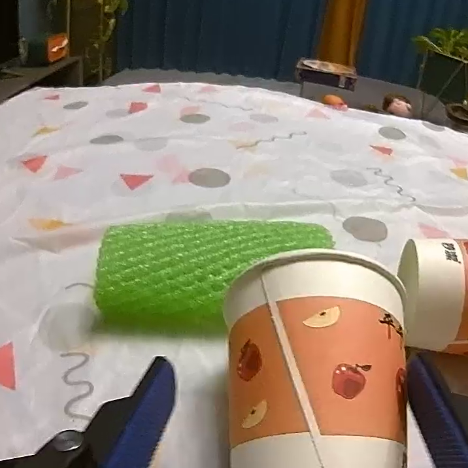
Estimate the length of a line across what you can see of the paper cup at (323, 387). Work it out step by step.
Physical size ≈ 5.4 cm
Opposite edges: (228, 390), (404, 386)
Size in pixels = √((404 − 228)² + (390 − 386)²) = 176 px
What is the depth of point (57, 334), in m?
0.164
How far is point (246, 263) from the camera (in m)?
0.186
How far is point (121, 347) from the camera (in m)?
0.167
